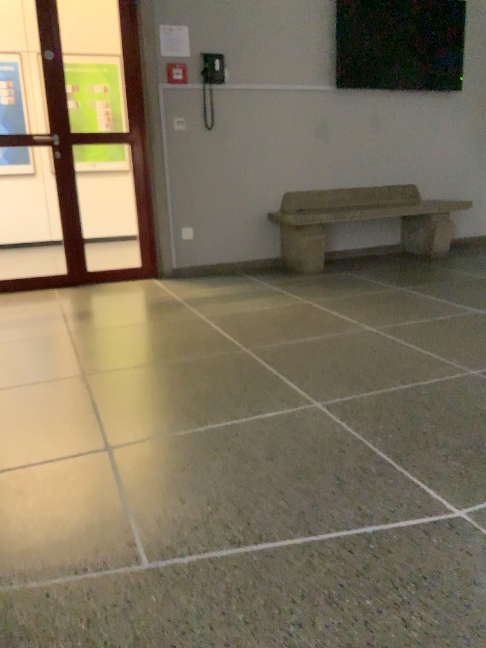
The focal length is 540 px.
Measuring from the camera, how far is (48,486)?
145cm

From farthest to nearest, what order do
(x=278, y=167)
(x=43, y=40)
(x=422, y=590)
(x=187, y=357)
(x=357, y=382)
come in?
(x=278, y=167)
(x=43, y=40)
(x=187, y=357)
(x=357, y=382)
(x=422, y=590)

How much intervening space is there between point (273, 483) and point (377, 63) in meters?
4.11

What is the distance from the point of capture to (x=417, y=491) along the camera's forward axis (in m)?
1.37

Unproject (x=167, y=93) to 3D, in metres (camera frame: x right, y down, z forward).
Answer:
(-0.55, -1.65, 4.02)

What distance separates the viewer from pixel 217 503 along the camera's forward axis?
1354 mm

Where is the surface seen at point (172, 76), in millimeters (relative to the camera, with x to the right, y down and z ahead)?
(-514, -1773, 4004)

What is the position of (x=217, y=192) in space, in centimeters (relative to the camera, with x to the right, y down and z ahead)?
(-19, -100, 437)

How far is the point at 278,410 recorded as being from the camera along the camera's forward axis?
6.12 ft

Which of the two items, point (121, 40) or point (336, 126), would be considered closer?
point (121, 40)

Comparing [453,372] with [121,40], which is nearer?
[453,372]

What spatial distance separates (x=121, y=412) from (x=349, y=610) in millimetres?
1082

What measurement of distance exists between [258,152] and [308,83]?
0.69m

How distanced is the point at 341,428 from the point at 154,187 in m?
3.00

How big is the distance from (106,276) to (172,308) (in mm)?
1252

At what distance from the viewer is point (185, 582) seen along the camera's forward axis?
1099 mm

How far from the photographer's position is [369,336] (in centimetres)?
264

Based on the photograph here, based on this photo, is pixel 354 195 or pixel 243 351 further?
pixel 354 195

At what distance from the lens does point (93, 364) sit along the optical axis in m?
2.37

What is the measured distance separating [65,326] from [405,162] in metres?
3.34

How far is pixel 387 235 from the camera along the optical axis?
15.0 ft

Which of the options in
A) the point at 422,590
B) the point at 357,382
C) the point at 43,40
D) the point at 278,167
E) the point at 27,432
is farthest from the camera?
the point at 278,167

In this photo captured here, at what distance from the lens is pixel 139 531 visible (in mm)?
1254
